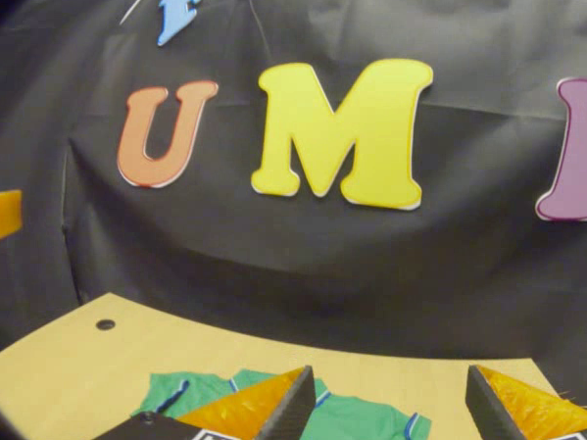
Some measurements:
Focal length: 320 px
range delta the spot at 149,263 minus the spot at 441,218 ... 30.3cm.
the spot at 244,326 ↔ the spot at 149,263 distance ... 33.4cm.
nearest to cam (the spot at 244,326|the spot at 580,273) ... The spot at 580,273.
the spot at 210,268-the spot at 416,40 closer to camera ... The spot at 416,40.
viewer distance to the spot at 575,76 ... 35.9cm.
